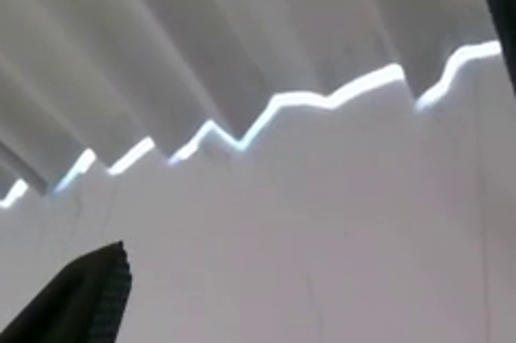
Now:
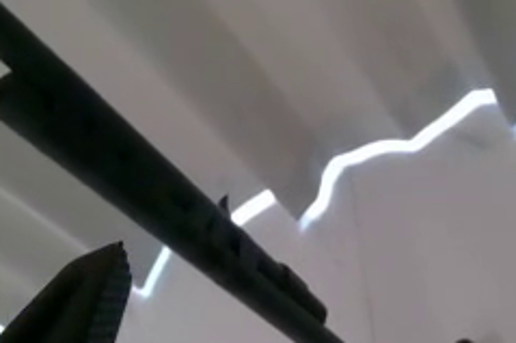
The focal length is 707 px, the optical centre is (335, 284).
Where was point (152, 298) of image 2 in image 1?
[252, 151]
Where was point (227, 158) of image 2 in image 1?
[368, 18]
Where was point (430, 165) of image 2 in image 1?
out of view
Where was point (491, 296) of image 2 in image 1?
out of view
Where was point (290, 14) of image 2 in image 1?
out of view
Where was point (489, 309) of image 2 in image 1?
out of view
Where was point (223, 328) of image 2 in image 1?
[324, 186]
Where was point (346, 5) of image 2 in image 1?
out of view
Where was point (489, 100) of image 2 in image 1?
out of view
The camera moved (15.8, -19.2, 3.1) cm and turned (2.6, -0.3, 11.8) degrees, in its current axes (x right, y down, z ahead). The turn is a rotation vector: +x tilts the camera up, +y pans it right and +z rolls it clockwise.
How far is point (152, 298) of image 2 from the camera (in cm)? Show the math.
In image 1: (252, 151)
Lens distortion: small
Corrected for the turn = (252, 151) rotated by (-2.6, 0.3, -11.8) degrees = (234, 203)
Shift in y = 203 - 298 = -95 px
Pixels from centre = 203 - 284 = -81 px
Depth = (focal length * move down - pixels from centre * move ahead) / shift = (707 * (-19.2) - (-81) * 3.1) / (-95) = (-13574.4 - (-251.1)) / (-95) = -13323.3 / (-95) = 140.2 cm
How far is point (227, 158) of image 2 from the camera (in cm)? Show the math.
In image 1: (368, 18)
Lens distortion: small
Corrected for the turn = (368, 18) rotated by (-2.6, 0.3, -11.8) degrees = (320, 52)
Shift in y = 52 - 158 = -106 px
Pixels from centre = 52 - 284 = -232 px
Depth = (focal length * move down - pixels from centre * move ahead) / shift = (707 * (-19.2) - (-232) * 3.1) / (-106) = (-13574.4 - (-719.2)) / (-106) = -12855.2 / (-106) = 121.3 cm
